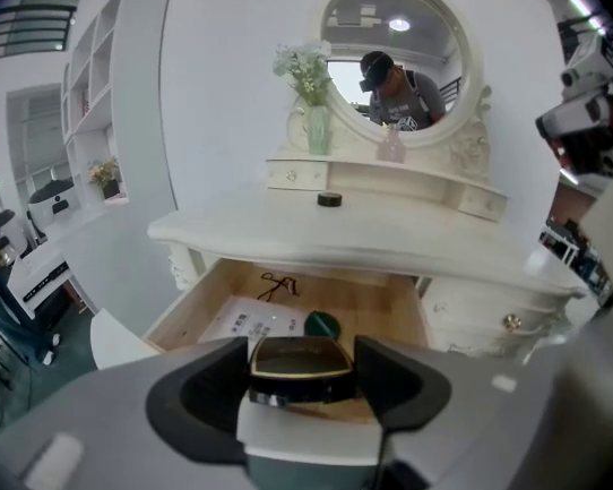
<question>Check whether the distance from the camera to the open wooden drawer at (x=369, y=300) is below 20 centimeters. (yes/no)</question>
<answer>no</answer>
<question>From this vantage point, how far off is point (x=175, y=303)? Answer in a sentence.</question>
<answer>The depth at point (x=175, y=303) is 17.4 centimeters.</answer>
<question>Tell me: point (x=193, y=172) or point (x=348, y=206), which is nearer the camera? Answer in a sentence.</question>
<answer>From the camera's viewpoint, the closer of point (x=193, y=172) and point (x=348, y=206) is point (x=348, y=206).</answer>
<question>Check whether point (x=224, y=362) lies at a greater depth than point (x=386, y=258). (yes/no)</question>
<answer>no</answer>
<question>Looking at this photo, what's the depth of point (x=235, y=157)? Answer in a sentence.</question>
<answer>Relative to the camera, point (x=235, y=157) sits at a depth of 60.1 centimeters.</answer>
<question>is point (x=267, y=310) closer than 20 centimeters to the camera
(yes/no)</question>
<answer>no</answer>
<question>How much is the distance from point (x=267, y=310) to the open wooden drawer at (x=369, y=300)? Answer in a sentence.</question>
<answer>The 3D distance between point (x=267, y=310) and the open wooden drawer at (x=369, y=300) comes to 18.2 centimeters.</answer>
